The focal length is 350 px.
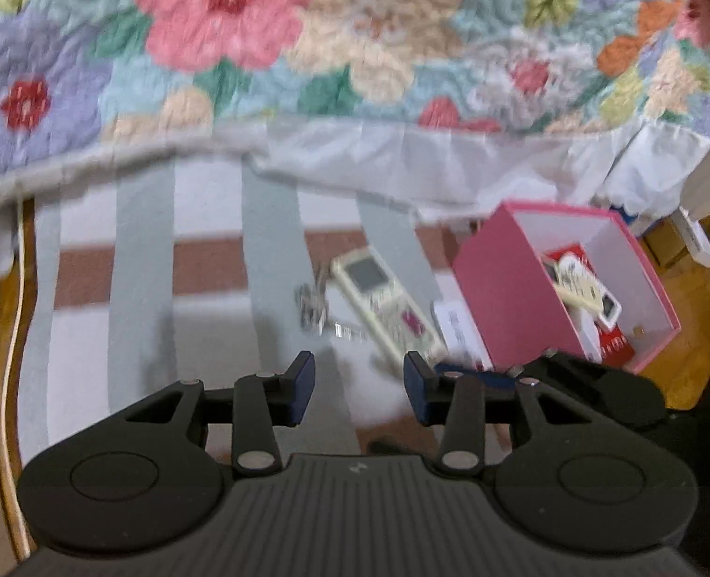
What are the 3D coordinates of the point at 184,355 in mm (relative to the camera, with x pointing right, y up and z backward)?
(-139, -56, -259)

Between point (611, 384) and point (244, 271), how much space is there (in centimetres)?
30.1

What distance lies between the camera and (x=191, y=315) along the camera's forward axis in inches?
10.96

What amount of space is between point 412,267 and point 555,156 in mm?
269

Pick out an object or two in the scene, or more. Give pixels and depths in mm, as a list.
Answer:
- striped rug (174, 288): 285 mm
- pink box (500, 288): 318 mm
- remote control (386, 301): 322 mm

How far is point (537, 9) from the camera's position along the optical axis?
201 mm

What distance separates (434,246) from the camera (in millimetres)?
399

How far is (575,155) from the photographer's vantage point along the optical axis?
399 millimetres

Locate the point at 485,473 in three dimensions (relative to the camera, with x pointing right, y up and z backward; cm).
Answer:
(2.5, -3.6, -5.8)

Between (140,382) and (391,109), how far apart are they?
339mm

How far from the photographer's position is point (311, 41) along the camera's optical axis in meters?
0.26

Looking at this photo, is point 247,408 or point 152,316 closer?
point 247,408

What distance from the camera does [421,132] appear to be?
1.115 ft

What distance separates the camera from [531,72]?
266mm

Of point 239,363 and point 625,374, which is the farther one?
point 239,363

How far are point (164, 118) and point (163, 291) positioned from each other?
0.504 feet

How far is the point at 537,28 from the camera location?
22.0 cm

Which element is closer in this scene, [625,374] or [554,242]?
[625,374]
